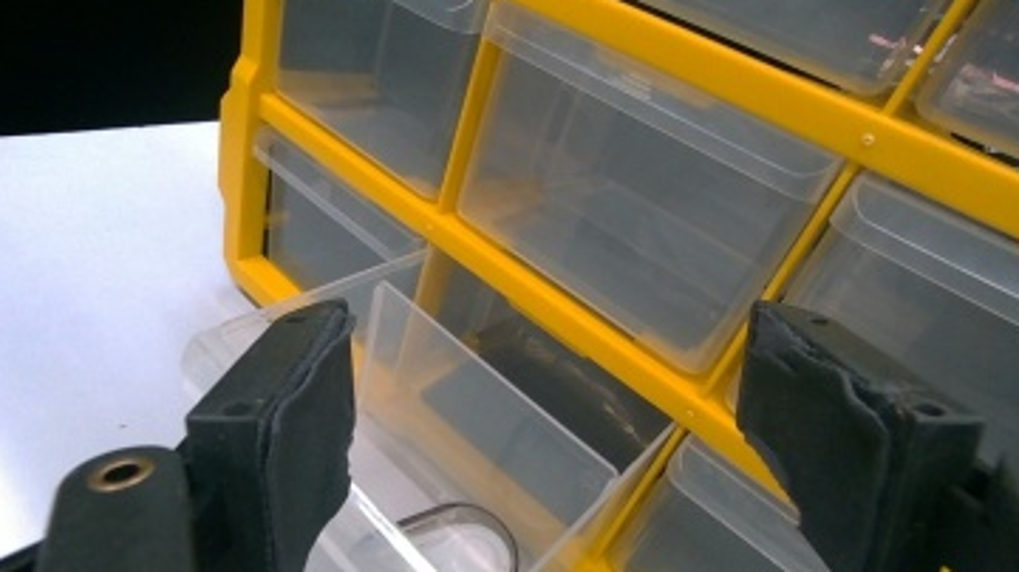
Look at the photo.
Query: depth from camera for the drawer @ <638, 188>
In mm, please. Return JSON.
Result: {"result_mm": 195}
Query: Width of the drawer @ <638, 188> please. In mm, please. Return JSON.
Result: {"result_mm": 79}
